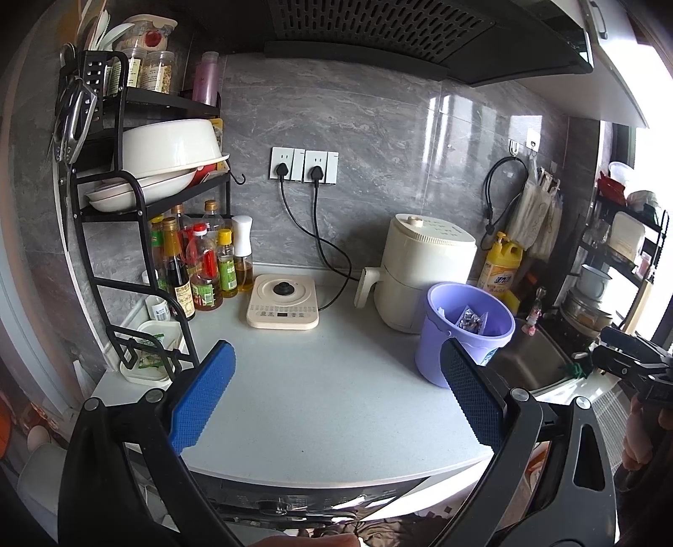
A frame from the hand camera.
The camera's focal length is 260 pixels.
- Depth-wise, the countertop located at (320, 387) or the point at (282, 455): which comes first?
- The point at (282, 455)
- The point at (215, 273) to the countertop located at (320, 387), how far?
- Approximately 14.2 inches
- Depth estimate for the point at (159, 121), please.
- Approximately 16.9 inches
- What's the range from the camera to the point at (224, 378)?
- Approximately 3.9 inches
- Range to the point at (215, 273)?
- Approximately 22.8 inches
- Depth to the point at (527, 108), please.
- Approximately 21.8 inches
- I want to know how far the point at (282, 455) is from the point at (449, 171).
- Approximately 30.8 inches
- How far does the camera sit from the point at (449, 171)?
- Approximately 26.1 inches
